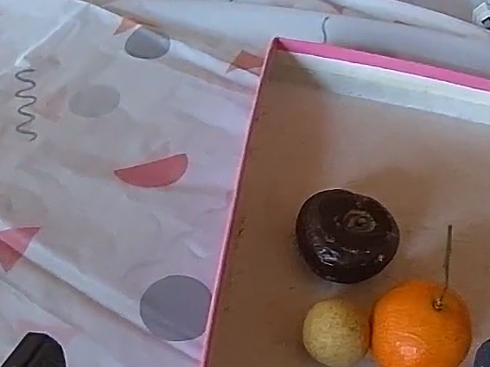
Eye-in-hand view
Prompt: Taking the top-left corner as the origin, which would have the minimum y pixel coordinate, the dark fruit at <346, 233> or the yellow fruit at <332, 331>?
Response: The dark fruit.

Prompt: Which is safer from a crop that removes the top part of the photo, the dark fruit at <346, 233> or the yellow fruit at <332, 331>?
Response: The yellow fruit.

